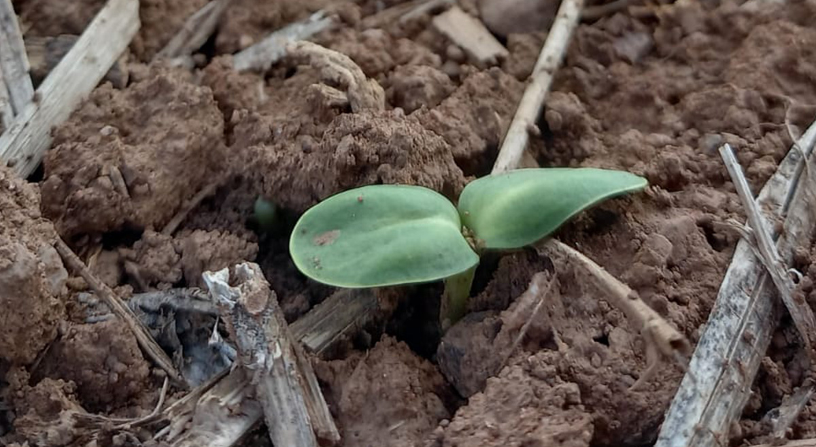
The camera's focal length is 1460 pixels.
width of the small root at (341, 75) - 5 millimeters.
larger by longest dimension, the small root at (341, 75) vs the seedling at (443, 226) - The seedling.
closer one (the small root at (341, 75), the seedling at (443, 226)) - The seedling.
